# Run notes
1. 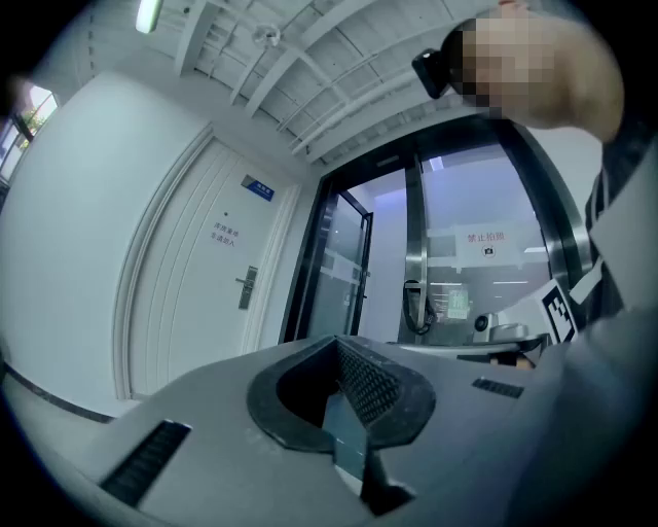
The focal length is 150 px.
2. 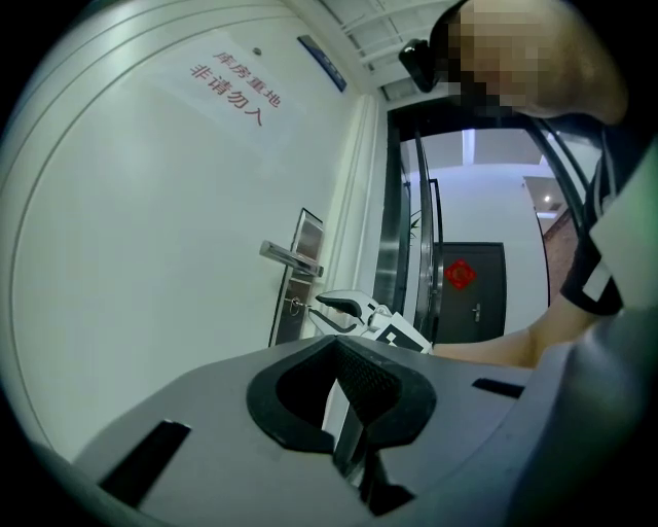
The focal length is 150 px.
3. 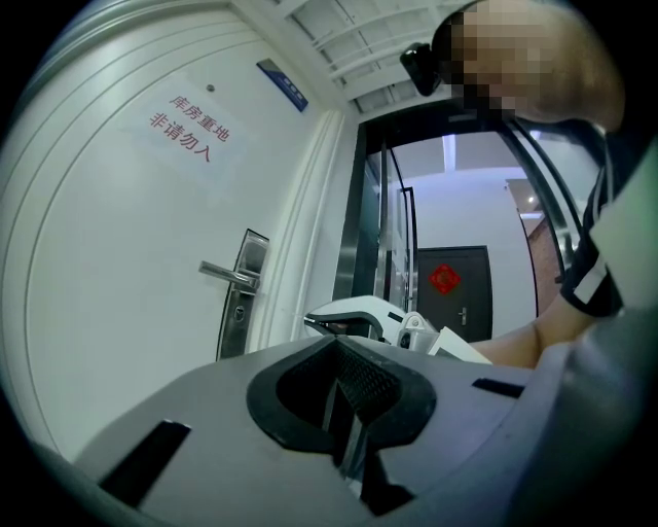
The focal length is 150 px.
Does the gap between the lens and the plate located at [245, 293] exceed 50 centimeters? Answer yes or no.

no

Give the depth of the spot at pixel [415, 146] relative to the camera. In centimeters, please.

308 centimeters

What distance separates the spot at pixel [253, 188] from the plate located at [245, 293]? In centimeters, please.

28 centimeters

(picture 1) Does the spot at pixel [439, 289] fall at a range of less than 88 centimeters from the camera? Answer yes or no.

yes

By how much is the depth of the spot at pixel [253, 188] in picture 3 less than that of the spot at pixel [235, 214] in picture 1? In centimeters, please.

65 centimeters

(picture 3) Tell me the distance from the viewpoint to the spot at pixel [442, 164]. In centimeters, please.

315 centimeters

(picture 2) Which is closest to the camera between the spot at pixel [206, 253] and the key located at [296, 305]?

the spot at pixel [206, 253]

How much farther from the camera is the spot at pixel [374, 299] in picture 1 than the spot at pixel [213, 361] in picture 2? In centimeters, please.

191 centimeters

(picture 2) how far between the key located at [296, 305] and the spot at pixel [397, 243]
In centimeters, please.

47 centimeters

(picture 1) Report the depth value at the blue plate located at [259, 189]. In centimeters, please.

117 centimeters

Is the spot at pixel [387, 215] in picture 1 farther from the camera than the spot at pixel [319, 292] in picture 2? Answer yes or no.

yes

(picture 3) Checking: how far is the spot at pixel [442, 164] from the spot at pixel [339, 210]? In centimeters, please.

446 centimeters

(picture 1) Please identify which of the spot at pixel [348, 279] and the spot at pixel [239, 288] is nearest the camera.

the spot at pixel [239, 288]

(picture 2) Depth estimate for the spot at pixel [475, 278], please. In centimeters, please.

240 centimeters

